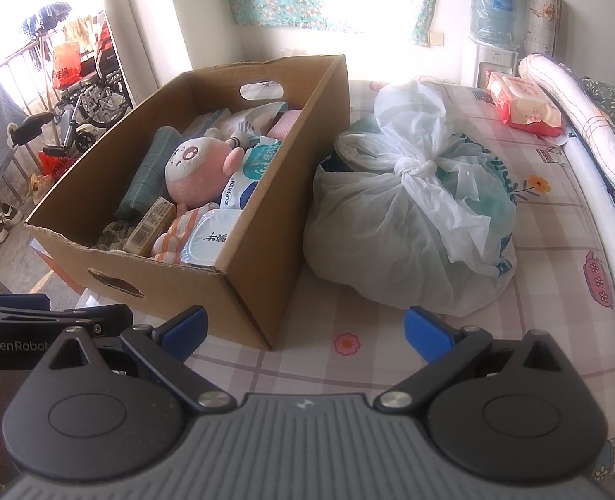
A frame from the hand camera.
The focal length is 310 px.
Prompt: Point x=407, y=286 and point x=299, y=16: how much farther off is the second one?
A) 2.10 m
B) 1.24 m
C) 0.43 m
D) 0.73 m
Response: B

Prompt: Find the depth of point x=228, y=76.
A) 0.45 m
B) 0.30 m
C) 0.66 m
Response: A

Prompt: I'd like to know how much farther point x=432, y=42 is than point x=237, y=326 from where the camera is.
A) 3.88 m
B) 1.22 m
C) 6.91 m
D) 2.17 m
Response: B

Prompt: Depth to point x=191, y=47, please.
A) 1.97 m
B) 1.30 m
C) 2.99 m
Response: B

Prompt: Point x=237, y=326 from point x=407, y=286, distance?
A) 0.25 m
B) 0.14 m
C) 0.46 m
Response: B

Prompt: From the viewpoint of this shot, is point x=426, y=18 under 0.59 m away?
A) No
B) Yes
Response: A

